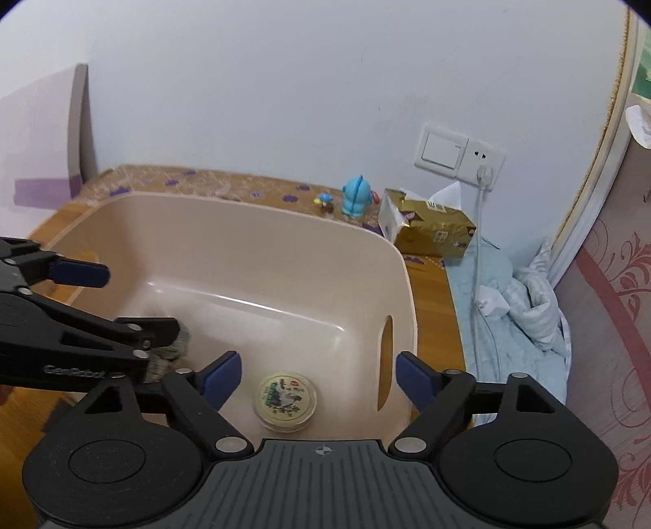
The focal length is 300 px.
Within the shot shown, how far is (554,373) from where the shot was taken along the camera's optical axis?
40.2 cm

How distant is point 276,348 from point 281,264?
8.3 cm

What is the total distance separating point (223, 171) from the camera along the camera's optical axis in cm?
59.1

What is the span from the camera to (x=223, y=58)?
0.430 m

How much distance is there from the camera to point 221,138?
1.786 ft

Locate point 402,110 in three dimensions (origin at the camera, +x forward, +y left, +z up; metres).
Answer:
(0.466, -0.140, 0.317)

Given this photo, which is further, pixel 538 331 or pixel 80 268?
pixel 538 331

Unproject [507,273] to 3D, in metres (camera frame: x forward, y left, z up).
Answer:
(0.517, -0.360, 0.027)

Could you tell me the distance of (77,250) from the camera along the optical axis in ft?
0.715

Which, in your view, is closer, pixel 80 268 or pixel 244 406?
pixel 80 268

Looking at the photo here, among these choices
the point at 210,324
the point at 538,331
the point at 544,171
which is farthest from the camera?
the point at 544,171

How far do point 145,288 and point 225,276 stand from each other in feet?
0.358

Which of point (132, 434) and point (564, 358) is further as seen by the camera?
point (564, 358)

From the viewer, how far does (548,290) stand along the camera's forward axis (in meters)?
0.447

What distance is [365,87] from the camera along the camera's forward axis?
17.65 inches

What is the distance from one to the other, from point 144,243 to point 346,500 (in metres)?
0.338

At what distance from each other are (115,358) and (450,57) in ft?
1.943

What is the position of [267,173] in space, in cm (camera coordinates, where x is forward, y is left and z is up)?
(59.0, 11.7, 23.3)

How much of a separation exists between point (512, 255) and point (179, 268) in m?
0.681

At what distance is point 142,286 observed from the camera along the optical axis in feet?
1.044

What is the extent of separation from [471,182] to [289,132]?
370 millimetres

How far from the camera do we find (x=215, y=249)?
0.293 metres

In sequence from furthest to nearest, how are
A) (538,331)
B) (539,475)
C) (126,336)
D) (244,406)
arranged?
(538,331) > (244,406) > (126,336) > (539,475)
